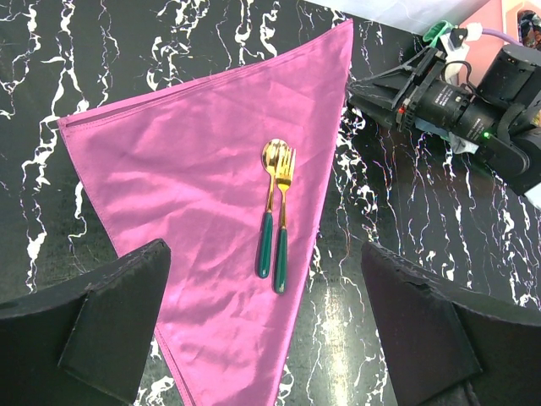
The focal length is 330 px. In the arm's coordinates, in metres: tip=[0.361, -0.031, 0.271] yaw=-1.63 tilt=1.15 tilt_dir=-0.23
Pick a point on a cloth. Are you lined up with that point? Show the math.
Cloth: pixel (167, 158)
Spot straight below the gripper: (190, 275)
Error right in the picture ≈ -0.037 m
Error up in the picture ≈ 0.138 m
Picture right, in the arm's axes = (cos(yaw), sin(yaw)) = (cos(-1.63), sin(-1.63)) = (-0.059, -0.998)
Picture up, in the arm's axes = (-sin(yaw), cos(yaw)) = (0.998, -0.059)
Move = error right × picture right + error up × picture up = -0.037 × (-0.059, -0.998) + 0.138 × (0.998, -0.059) = (0.140, 0.029) m
New position = tip + move = (0.361, -0.031) + (0.140, 0.029) = (0.501, -0.002) m
Distance to move = √(0.140² + 0.029²) = 0.143 m
Lined up (within 0.02 m)? 0.143 ≥ 0.02, so no
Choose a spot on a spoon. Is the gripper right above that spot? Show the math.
Spoon: pixel (275, 145)
Spot straight below the gripper: (190, 275)
Error right in the picture ≈ 0.100 m
Error up in the picture ≈ 0.174 m
Picture right, in the arm's axes = (cos(yaw), sin(yaw)) = (cos(-1.63), sin(-1.63)) = (-0.059, -0.998)
Picture up, in the arm's axes = (-sin(yaw), cos(yaw)) = (0.998, -0.059)
Move = error right × picture right + error up × picture up = 0.100 × (-0.059, -0.998) + 0.174 × (0.998, -0.059) = (0.168, -0.110) m
New position = tip + move = (0.361, -0.031) + (0.168, -0.110) = (0.529, -0.141) m
Distance to move = √(0.168² + (-0.110)²) = 0.201 m
Lined up (within 0.02 m)? 0.201 ≥ 0.02, so no
